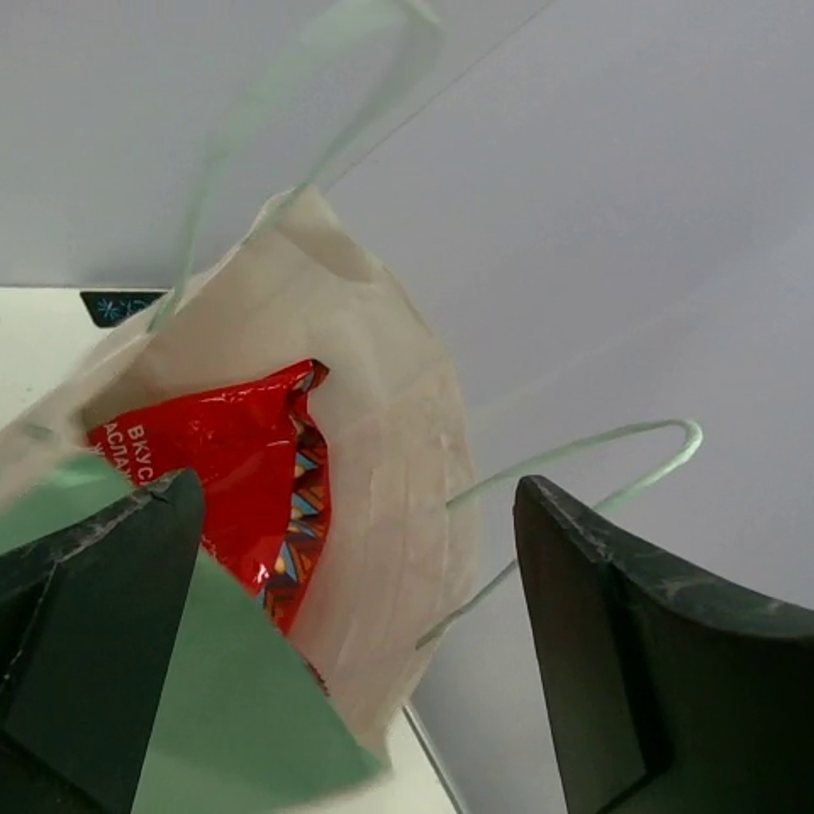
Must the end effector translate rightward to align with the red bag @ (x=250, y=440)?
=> No.
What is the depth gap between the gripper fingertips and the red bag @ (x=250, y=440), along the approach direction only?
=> 4 inches more.
